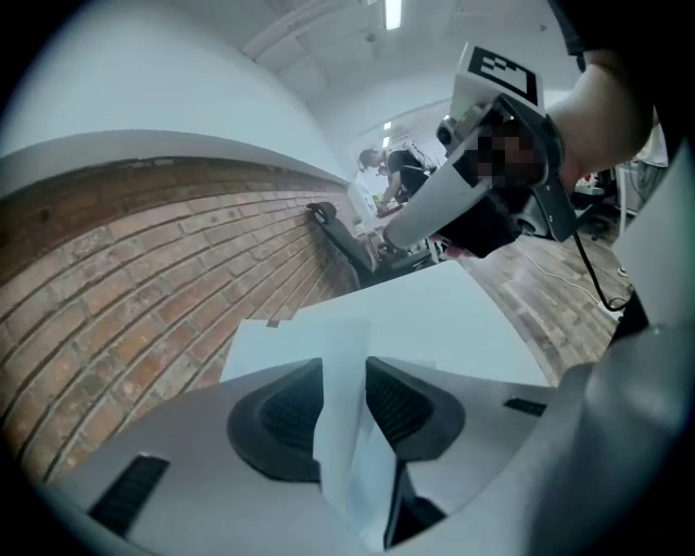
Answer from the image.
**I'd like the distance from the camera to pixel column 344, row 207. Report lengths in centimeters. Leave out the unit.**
203.9

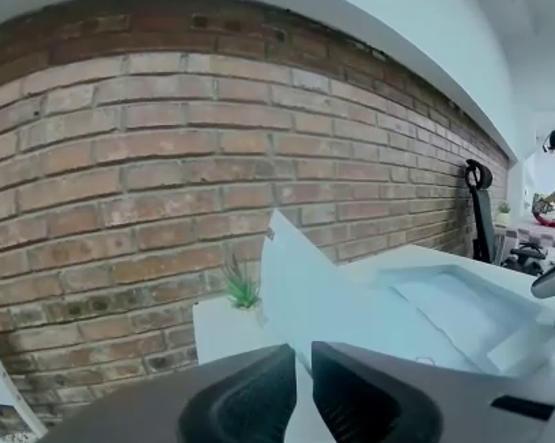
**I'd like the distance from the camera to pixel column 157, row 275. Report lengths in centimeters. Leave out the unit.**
38.4

